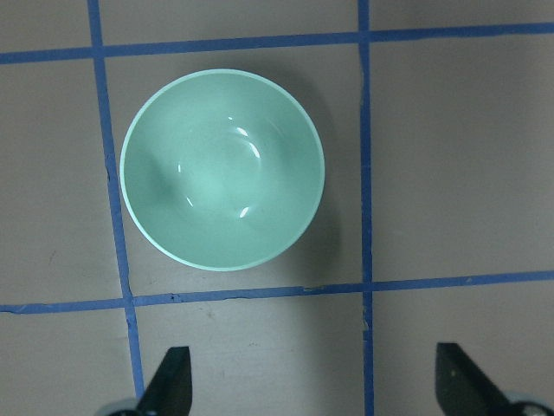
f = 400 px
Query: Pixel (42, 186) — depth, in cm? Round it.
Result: Approx. 38 cm
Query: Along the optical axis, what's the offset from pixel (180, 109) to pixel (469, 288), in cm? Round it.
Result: Approx. 8 cm
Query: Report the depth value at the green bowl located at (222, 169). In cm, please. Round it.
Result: Approx. 37 cm
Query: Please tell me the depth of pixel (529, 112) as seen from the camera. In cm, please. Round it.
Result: Approx. 38 cm
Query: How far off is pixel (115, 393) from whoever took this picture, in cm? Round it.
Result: Approx. 42 cm
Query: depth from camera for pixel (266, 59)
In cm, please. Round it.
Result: Approx. 37 cm
